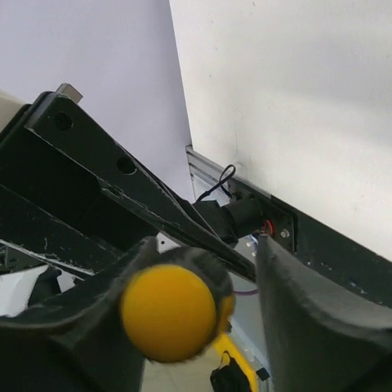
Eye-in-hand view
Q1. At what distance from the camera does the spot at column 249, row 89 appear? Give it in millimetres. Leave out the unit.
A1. 524

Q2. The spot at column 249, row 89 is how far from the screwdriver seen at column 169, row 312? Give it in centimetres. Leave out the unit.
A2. 48.9

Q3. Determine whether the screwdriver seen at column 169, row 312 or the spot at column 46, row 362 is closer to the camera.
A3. spot at column 46, row 362

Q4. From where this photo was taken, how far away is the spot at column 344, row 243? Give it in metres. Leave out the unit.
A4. 0.440

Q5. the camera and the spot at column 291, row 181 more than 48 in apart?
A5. no

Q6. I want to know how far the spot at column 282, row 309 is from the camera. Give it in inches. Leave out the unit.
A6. 3.7

